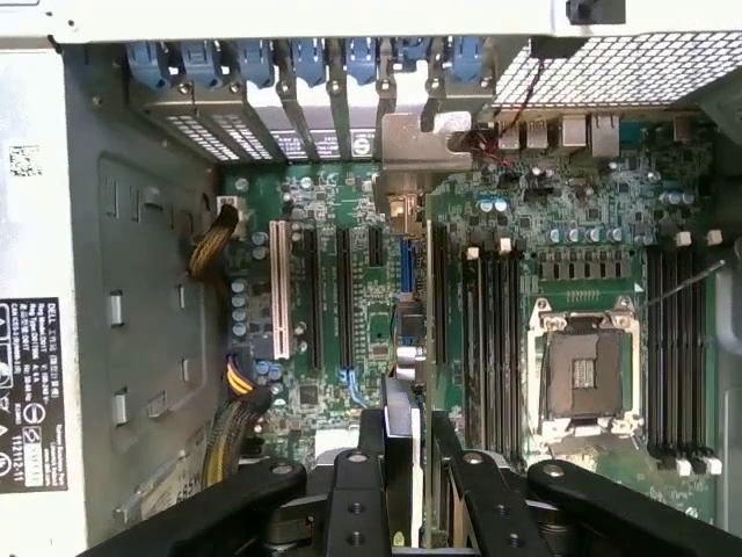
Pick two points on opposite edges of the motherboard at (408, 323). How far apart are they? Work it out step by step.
Physical span ~ 32.1 cm
Edge pixels: (229, 324), (713, 322)
Span in pixels = sqrt((713 - 229)**2 + (324 - 322)**2) = 484 px
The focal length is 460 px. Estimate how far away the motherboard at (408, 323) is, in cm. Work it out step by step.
Depth = focal length * physical span / span in pixels = 460 * 32.1 / 484 = 30.5 cm
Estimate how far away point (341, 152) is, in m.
0.276
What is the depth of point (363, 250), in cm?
29.6
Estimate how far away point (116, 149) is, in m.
0.177
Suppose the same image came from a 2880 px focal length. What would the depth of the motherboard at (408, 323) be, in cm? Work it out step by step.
Depth = focal length * physical span / span in pixels = 2880 * 32.1 / 484 = 191.0 cm
